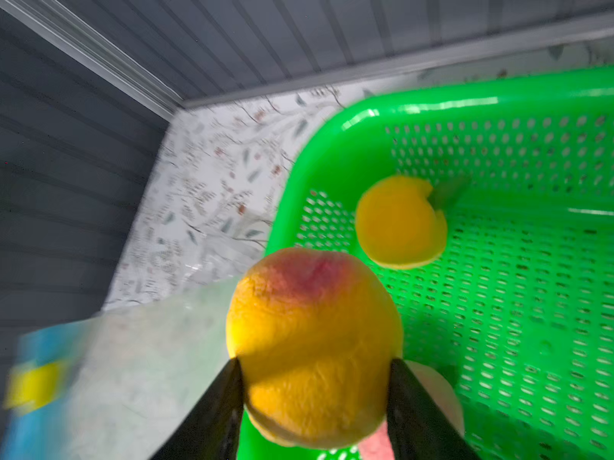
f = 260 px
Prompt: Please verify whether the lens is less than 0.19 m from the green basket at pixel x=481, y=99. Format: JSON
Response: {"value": true}

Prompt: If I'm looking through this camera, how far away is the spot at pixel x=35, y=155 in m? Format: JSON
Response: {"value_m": 0.444}

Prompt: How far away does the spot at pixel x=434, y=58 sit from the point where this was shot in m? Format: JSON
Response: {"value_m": 0.276}

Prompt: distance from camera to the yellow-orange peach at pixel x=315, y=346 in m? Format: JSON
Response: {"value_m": 0.079}

